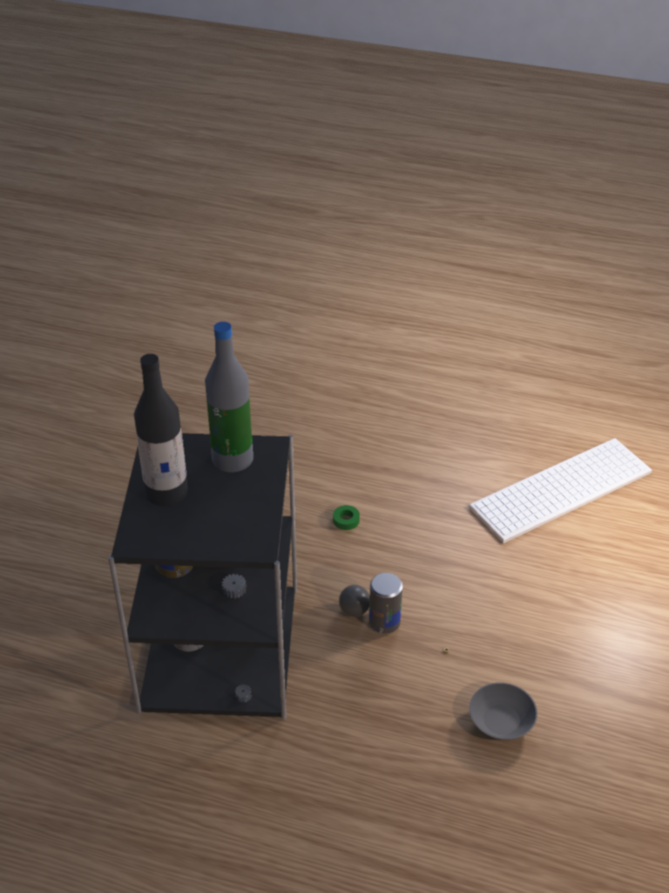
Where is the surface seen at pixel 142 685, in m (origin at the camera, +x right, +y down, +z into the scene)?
(-0.378, 0.470, 2.377)

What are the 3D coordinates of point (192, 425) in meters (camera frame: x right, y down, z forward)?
(-0.350, -0.052, 2.969)

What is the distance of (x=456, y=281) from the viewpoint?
11.225 ft

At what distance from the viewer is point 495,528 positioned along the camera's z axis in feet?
8.834

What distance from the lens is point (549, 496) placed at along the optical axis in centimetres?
276.3

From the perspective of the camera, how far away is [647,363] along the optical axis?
3.150 meters

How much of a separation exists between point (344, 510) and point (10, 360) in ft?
3.395

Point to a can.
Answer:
[385,603]

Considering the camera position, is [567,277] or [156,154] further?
[156,154]

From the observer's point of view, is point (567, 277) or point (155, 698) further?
point (567, 277)

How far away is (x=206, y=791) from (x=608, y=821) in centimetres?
73.1

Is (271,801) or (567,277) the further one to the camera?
(567,277)

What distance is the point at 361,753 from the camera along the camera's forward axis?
2.282 meters

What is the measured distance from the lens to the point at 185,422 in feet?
9.763

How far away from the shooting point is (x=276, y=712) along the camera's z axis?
2332mm

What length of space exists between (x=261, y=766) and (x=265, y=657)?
0.242 meters

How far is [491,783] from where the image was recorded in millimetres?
2235

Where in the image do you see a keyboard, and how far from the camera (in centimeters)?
(558, 490), 277.8 centimeters

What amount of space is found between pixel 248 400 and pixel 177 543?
0.279m
